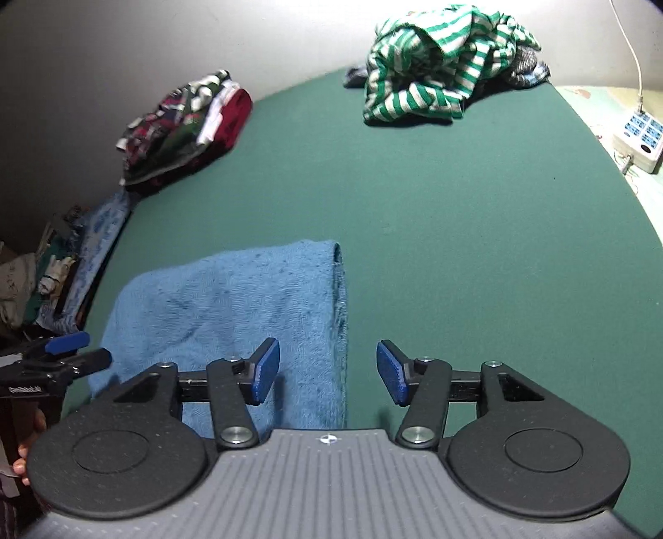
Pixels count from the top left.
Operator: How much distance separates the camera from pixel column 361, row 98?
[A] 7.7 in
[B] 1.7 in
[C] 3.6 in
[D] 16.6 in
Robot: [D] 16.6 in
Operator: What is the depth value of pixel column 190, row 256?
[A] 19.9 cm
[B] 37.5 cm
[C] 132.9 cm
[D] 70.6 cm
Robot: [B] 37.5 cm
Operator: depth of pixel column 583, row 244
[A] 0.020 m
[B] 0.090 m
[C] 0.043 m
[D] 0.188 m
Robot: [D] 0.188 m
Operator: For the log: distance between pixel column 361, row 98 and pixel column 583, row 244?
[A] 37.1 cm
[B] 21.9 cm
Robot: [A] 37.1 cm
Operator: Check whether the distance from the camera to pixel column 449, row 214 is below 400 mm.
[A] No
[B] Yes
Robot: [B] Yes
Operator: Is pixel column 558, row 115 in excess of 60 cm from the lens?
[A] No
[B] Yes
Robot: [A] No
